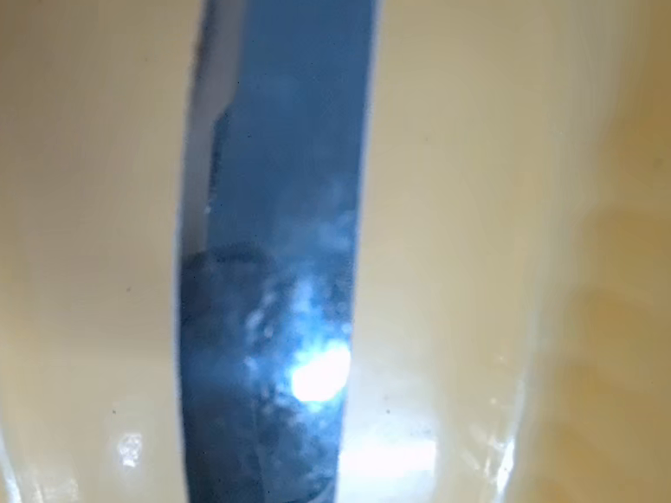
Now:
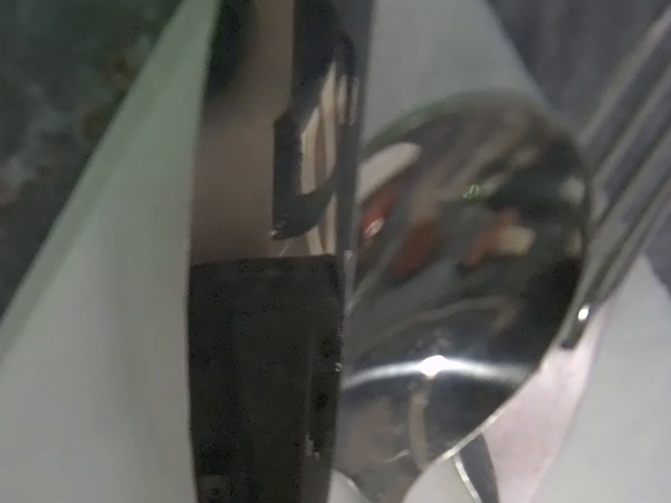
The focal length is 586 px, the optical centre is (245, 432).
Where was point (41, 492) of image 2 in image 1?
out of view
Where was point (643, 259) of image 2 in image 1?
out of view
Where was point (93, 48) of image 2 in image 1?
out of view
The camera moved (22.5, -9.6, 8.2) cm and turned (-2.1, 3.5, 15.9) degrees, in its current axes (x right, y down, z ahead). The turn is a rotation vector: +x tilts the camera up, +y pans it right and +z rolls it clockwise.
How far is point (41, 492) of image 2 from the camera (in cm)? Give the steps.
Match in image 1: out of view, so can't triangulate
Depth ≈ 7.2 cm
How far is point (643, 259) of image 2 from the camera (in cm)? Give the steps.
Match in image 1: out of view, so can't triangulate
Depth ≈ 7.9 cm
